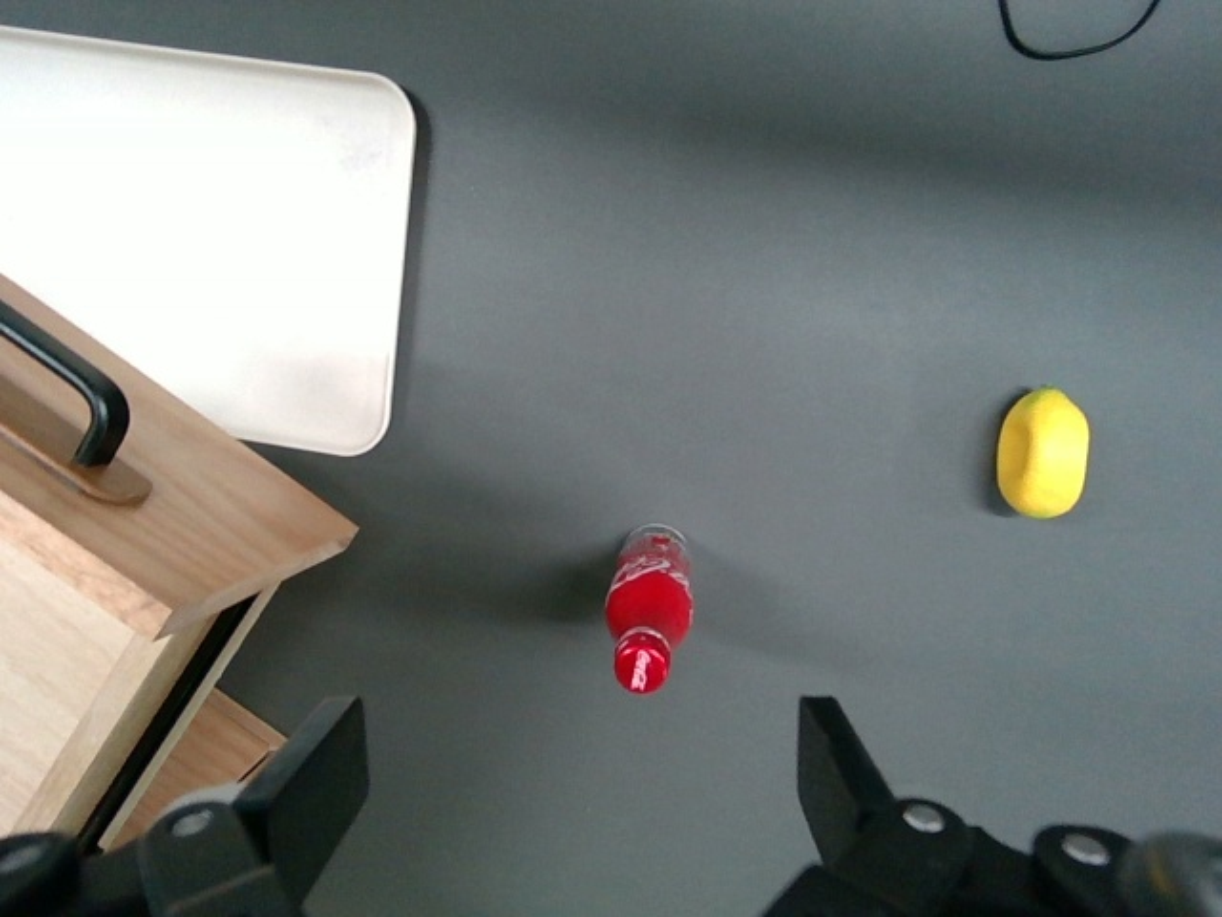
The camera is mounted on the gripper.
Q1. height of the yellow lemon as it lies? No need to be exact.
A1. 5 cm.

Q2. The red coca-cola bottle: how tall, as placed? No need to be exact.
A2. 19 cm.

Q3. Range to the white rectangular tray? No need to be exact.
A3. 53 cm.

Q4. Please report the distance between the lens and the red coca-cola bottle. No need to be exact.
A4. 41 cm.

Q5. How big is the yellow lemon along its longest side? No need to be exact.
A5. 8 cm.

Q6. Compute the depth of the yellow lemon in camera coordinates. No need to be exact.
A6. 46 cm.

